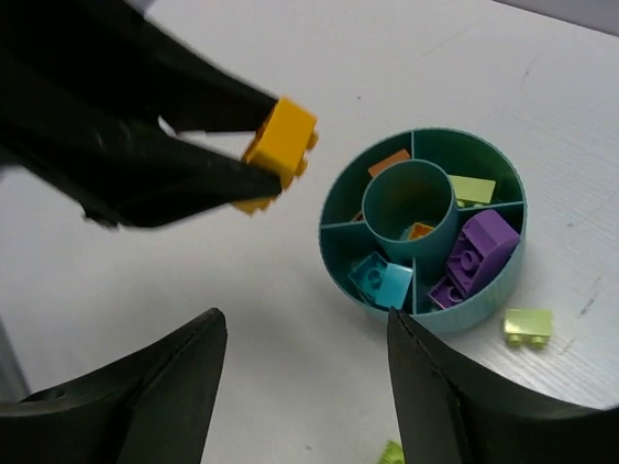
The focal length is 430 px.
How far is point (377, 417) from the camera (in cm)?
36.3
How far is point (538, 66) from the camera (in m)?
0.42
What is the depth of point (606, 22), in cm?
39.7
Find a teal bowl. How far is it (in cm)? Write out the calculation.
Pixel: (369, 211)
Endpoints: (327, 200), (522, 252)
Span in pixels = √((522 - 327)² + (252 - 200)²) = 202 px
Real span ≈ 15.1 cm
Depth = focal length · real span / span in pixels = 430 · 15.1 / 202 = 32.1 cm
